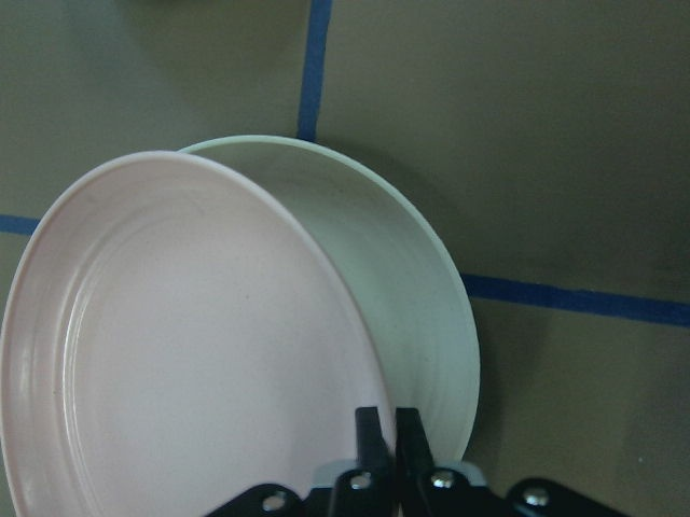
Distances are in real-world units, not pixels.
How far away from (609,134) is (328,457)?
0.17 meters

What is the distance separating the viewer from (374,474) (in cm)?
11.7

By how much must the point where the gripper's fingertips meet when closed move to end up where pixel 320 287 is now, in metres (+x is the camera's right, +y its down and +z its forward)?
(-0.022, -0.048, 0.014)

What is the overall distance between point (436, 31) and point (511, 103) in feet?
0.15

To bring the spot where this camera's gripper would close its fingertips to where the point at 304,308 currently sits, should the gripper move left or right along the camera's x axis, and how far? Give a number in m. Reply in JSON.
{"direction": "left", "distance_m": 0.028}

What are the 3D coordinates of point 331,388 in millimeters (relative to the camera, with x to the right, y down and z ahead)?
(-6, 46, 176)

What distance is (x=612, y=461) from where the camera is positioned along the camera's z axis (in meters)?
0.21

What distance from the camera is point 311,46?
230 millimetres

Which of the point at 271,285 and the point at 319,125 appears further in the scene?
the point at 319,125

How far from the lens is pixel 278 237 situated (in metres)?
0.18

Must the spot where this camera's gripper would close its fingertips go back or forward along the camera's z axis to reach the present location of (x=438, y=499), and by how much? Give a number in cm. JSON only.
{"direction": "back", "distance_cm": 5.4}

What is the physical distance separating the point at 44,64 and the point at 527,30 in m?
0.24

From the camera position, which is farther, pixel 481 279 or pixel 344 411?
pixel 481 279

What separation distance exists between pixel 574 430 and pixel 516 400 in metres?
0.03

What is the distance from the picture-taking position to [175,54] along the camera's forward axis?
9.69 inches

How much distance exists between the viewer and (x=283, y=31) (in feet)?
0.76

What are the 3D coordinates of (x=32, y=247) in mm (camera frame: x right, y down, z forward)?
(-138, -5, 216)

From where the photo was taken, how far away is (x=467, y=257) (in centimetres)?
22.1

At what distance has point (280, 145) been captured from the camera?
214mm

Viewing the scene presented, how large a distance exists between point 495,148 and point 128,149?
0.595 feet

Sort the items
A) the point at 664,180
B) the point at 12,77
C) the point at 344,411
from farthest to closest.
the point at 12,77 > the point at 664,180 > the point at 344,411

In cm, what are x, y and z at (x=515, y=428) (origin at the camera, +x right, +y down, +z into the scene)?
(7.4, 7.6, 22.2)

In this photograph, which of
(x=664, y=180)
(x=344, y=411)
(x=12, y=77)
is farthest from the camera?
(x=12, y=77)

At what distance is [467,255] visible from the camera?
22.1cm

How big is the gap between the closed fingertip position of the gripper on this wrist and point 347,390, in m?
0.02

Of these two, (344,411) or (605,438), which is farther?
(605,438)

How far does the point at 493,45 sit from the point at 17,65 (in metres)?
0.25
